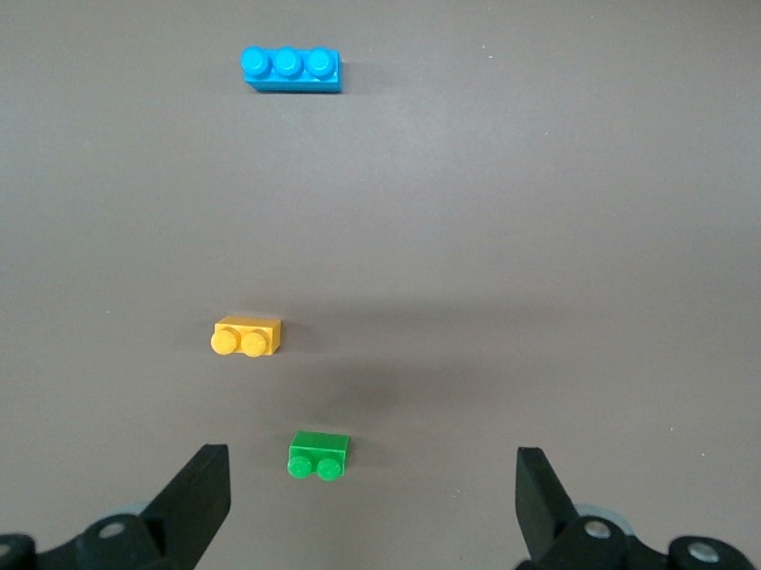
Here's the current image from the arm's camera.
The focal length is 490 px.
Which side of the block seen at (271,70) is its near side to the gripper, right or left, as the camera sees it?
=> right
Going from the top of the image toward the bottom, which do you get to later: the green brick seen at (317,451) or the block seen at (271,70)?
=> the green brick
